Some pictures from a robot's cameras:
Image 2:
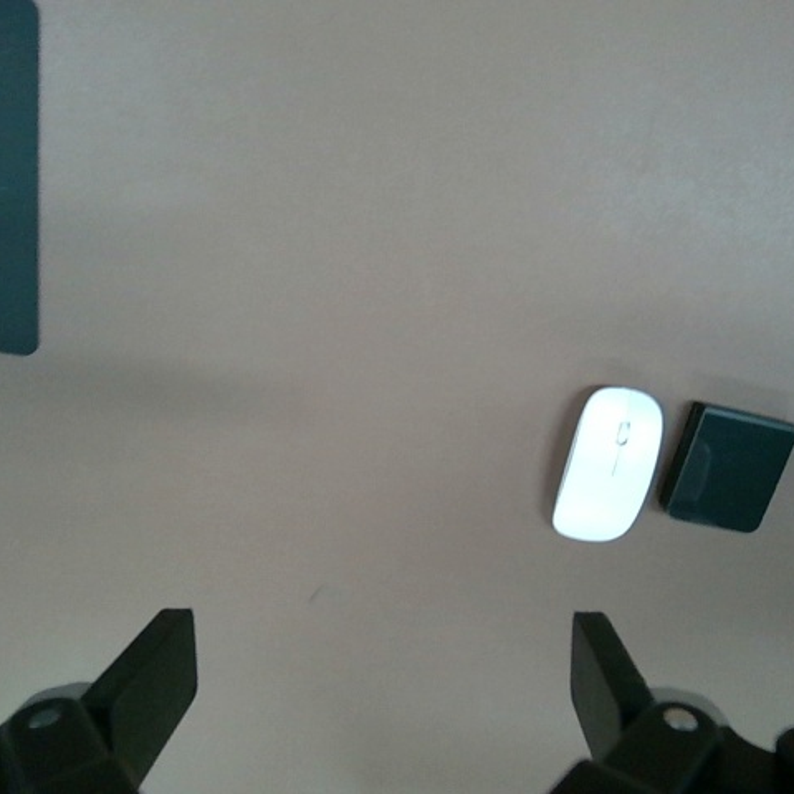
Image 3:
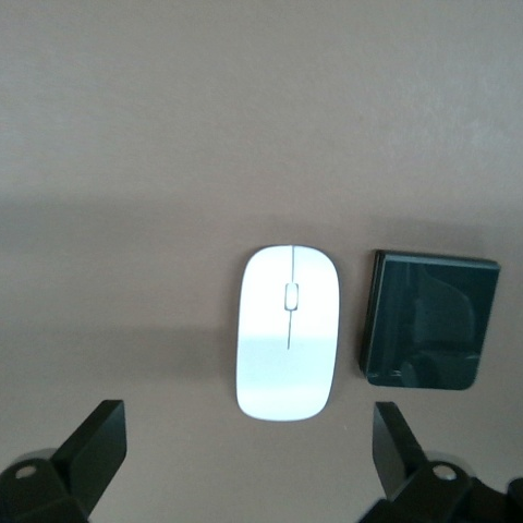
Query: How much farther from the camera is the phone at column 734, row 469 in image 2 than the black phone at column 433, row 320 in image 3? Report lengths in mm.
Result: 186
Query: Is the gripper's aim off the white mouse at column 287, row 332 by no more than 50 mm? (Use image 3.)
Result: Yep
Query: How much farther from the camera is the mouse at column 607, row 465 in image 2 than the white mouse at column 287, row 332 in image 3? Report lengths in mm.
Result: 186
